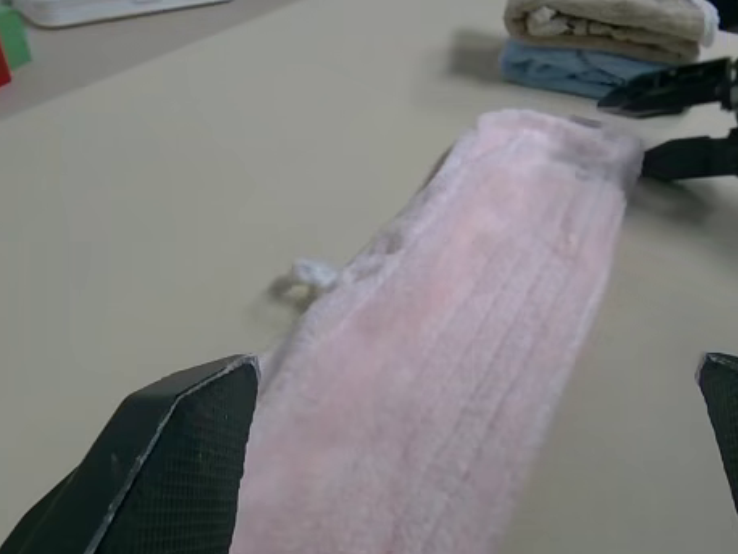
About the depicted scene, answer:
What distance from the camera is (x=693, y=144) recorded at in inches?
14.61

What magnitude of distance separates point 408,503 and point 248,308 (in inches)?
4.69

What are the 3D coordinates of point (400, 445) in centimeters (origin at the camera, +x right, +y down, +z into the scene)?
(1.1, 6.1, 22.5)

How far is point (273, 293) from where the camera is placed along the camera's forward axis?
29.3 cm

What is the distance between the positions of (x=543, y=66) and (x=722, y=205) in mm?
211

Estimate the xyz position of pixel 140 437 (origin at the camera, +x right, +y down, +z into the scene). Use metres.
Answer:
(-0.024, 0.017, 0.069)

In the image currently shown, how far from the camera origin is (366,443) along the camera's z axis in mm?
226

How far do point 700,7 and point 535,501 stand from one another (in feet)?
1.476

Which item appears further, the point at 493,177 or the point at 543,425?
the point at 493,177

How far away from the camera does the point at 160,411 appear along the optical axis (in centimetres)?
7.3

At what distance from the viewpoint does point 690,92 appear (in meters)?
0.363

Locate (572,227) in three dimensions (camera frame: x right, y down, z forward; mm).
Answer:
(112, -27, 344)

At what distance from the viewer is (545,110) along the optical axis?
1.612 ft

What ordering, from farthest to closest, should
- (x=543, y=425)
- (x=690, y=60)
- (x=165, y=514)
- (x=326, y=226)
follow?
(x=690, y=60), (x=326, y=226), (x=543, y=425), (x=165, y=514)

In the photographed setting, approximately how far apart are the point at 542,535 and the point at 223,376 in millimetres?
151

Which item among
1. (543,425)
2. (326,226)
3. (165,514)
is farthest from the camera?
(326,226)

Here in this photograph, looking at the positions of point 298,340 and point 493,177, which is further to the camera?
point 493,177

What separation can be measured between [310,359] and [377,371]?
2.8 centimetres

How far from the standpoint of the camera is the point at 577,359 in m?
0.264

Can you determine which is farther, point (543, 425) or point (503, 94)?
point (503, 94)

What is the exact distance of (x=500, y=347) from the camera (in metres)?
0.267

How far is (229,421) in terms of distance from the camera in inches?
3.52

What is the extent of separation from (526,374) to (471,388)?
0.083 ft
